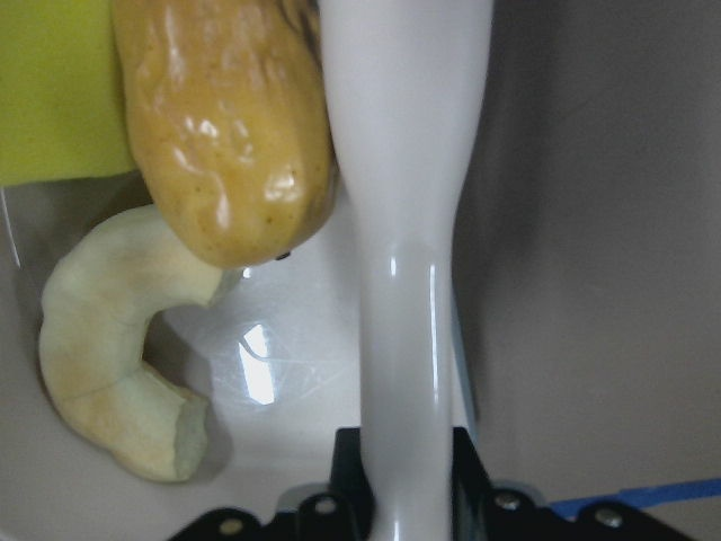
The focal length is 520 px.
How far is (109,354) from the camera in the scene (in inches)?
7.40

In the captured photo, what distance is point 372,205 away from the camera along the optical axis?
0.126m

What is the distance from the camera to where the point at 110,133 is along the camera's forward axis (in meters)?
0.167

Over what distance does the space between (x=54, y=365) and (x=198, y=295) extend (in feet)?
0.200

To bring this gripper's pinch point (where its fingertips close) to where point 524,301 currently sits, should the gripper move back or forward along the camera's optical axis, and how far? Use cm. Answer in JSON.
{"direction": "forward", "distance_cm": 5.0}

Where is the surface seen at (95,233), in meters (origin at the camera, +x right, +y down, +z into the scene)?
(-0.094, -0.012, 0.180)

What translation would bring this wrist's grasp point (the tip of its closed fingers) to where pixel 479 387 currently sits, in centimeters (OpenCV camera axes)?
(3.7, -0.9, 6.2)

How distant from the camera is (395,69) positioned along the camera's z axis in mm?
118

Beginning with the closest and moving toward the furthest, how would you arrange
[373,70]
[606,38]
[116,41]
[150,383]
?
[373,70] → [116,41] → [606,38] → [150,383]

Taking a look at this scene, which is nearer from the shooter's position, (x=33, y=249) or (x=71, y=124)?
(x=71, y=124)

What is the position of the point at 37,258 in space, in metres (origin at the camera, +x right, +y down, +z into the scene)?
(-0.130, -0.003, 0.205)

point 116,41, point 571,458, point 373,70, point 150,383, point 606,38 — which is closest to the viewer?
point 373,70

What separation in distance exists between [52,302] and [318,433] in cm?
11.7

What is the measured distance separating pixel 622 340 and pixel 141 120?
19.4 centimetres

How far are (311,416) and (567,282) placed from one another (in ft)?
0.395

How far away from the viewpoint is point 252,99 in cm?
12.9

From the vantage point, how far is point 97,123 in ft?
0.539

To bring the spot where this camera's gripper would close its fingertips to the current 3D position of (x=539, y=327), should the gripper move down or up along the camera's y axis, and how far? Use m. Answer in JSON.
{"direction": "up", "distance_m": 0.035}

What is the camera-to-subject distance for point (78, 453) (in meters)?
0.209

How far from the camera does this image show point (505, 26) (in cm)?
18.0

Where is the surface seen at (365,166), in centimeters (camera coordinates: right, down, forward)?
(0.0, -2.4, 12.5)

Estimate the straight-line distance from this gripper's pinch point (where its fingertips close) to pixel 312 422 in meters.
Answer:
0.075

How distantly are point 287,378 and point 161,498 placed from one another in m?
0.076

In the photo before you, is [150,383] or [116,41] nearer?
[116,41]

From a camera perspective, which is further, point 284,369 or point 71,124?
point 284,369

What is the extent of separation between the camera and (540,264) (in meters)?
0.205

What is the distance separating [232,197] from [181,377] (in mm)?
115
